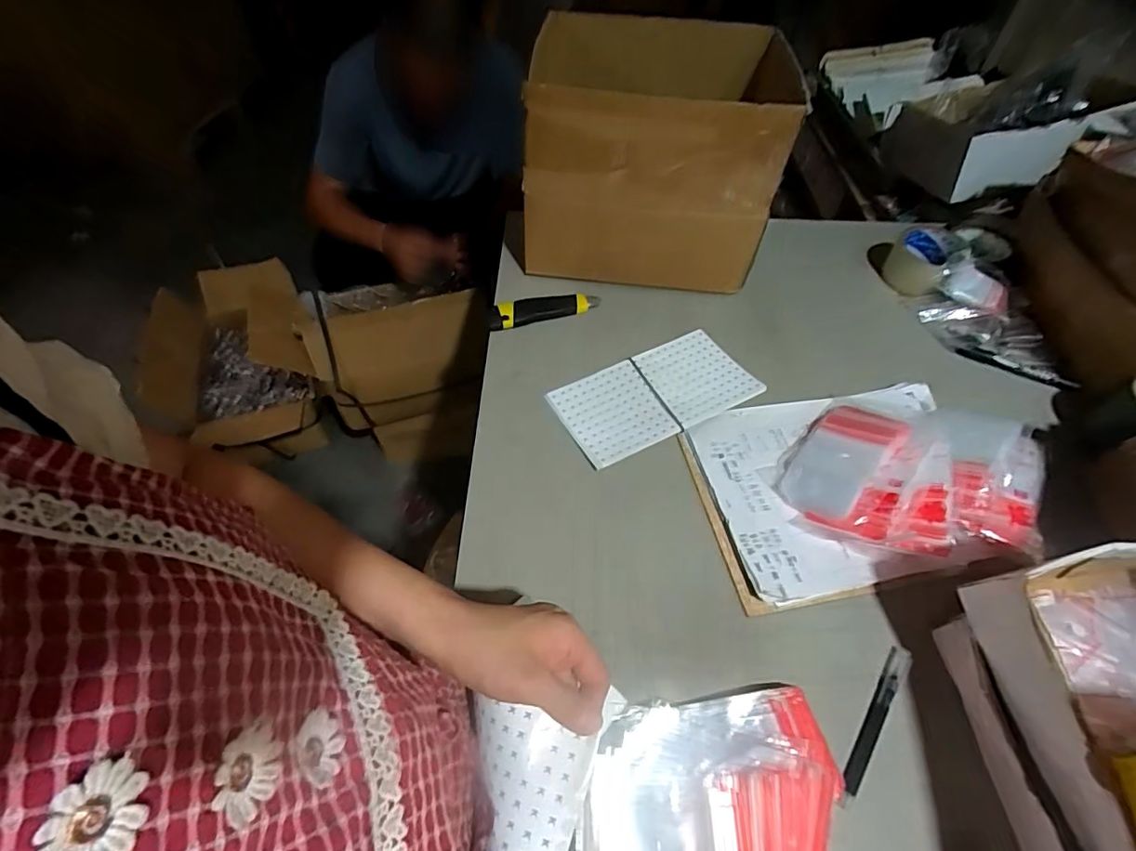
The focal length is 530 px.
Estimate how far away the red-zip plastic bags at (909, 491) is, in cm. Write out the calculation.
Edges: (775, 475), (1041, 494)
True span parallel to the image plane ≈ 27.1 cm
Span in the image = √((1041 − 775)² + (494 − 475)²) = 267 px
Depth = focal length × true span ÷ span in the image = 530 × 27.1 ÷ 267 = 53.8 cm
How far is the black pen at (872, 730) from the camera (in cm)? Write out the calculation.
Edges: (904, 648), (847, 796)
True span parallel to the image plane ≈ 12.8 cm
Span in the image = √((904 − 847)² + (796 − 648)²) = 159 px
Depth = focal length × true span ÷ span in the image = 530 × 12.8 ÷ 159 = 42.7 cm
